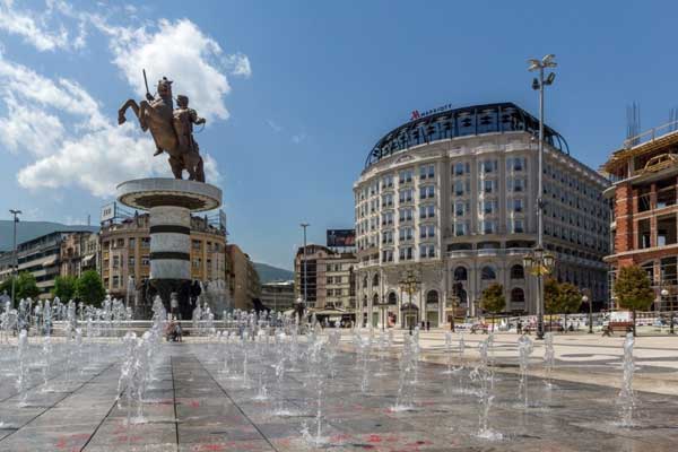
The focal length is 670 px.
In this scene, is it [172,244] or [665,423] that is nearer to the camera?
[665,423]

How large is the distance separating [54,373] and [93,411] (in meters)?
7.91

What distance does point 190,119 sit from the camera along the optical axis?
45.5 metres

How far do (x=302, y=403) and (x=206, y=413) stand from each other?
172cm

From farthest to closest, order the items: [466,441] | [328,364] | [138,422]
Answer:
[328,364] > [138,422] > [466,441]

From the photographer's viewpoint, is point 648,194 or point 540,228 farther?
point 648,194

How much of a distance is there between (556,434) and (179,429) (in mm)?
4671

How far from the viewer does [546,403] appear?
10797 millimetres

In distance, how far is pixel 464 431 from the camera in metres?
8.34

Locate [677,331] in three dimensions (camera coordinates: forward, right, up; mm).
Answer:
(46781, 23613, -7372)

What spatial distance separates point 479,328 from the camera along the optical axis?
6106 cm

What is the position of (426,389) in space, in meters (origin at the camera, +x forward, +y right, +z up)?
(13.10, 1.71, -3.19)

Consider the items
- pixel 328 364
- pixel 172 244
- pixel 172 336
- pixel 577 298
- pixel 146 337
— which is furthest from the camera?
pixel 577 298

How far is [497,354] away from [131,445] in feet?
64.3

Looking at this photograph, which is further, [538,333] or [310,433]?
[538,333]

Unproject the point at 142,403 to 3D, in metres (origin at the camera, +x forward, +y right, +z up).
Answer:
(11.03, -3.23, -2.93)

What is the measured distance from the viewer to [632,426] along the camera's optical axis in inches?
336

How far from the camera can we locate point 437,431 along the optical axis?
8344 mm

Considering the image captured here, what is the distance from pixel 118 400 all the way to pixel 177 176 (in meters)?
35.2

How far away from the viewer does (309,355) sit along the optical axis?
21.7 m

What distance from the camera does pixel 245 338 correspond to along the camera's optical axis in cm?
1870

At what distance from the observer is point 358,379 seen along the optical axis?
1543 cm

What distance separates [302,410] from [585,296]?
51.2 meters
